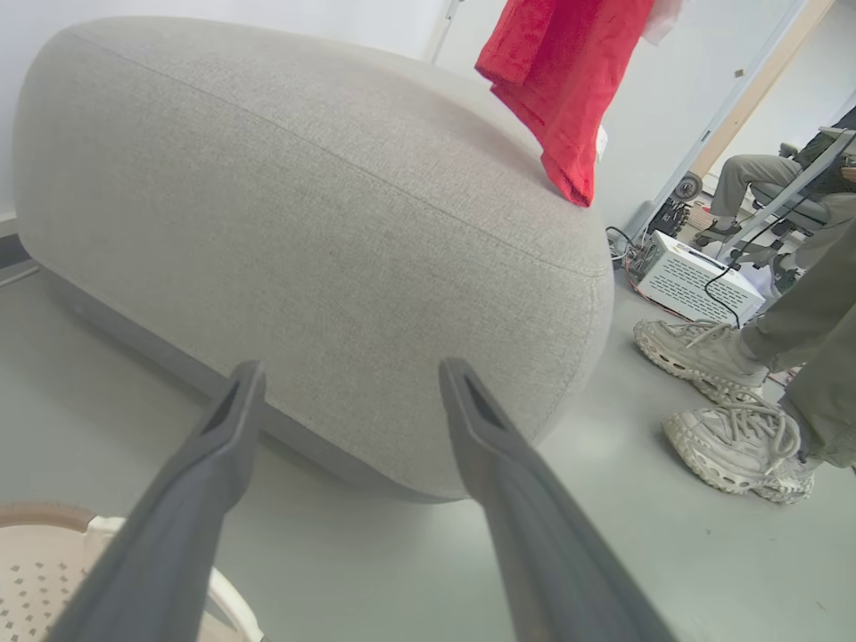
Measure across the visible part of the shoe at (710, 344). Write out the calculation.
Real span ≈ 14.1 cm
Edge pixels: (688, 380), (724, 323)
Apparent span = √((724 - 688)² + (380 - 323)²) = 67 px
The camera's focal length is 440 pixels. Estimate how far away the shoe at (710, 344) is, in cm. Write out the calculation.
Distance = focal length × real span / apparent span = 440 × 14.1 / 67 = 92.6 cm
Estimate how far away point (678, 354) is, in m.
0.934
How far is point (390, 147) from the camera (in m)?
0.304
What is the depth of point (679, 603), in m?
0.501
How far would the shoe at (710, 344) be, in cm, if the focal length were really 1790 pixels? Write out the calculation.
Distance = focal length × real span / apparent span = 1790 × 14.1 / 67 = 376.7 cm
